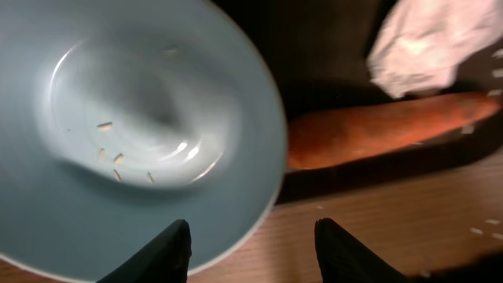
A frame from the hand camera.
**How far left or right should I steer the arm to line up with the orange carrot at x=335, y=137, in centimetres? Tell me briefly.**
That's 4.0 centimeters right.

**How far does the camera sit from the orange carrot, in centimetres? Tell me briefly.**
Its depth is about 12.0 centimeters.

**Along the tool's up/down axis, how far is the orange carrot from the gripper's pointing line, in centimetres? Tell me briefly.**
That's 2.2 centimeters up, gripper frame.

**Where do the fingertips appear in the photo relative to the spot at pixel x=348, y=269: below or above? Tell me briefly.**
In the photo, the fingertips are above the spot at pixel x=348, y=269.

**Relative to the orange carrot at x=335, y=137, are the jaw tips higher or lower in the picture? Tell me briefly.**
The jaw tips are lower in the picture.

